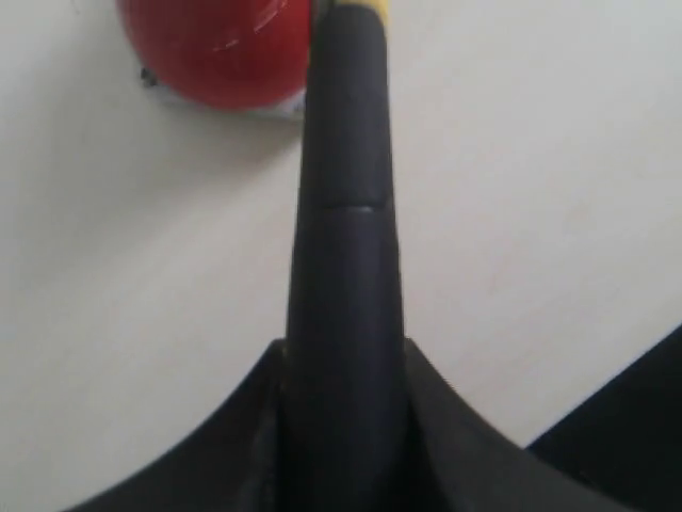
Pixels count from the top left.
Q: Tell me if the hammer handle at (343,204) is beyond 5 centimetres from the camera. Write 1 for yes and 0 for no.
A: 1
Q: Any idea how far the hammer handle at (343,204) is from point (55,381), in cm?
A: That's roughly 24.6 centimetres.
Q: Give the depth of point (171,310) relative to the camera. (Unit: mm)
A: Approximately 272 millimetres.
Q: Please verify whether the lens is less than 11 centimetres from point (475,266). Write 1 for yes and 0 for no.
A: 0
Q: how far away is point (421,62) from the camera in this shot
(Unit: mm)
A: Estimated at 264 millimetres.
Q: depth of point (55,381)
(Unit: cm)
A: 27.3 centimetres.
